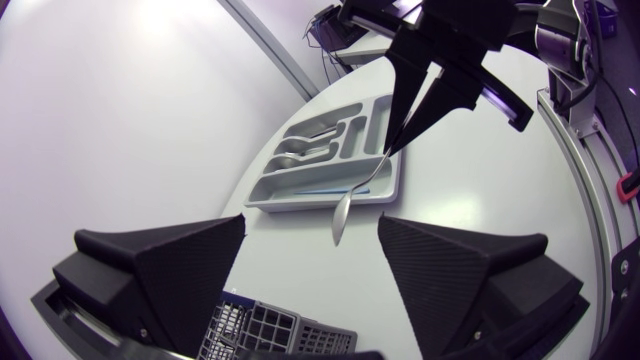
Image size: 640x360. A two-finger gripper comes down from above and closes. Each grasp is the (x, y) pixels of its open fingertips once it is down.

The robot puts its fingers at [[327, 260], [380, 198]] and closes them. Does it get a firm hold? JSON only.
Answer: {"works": true}

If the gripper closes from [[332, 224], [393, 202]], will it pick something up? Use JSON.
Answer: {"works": true}

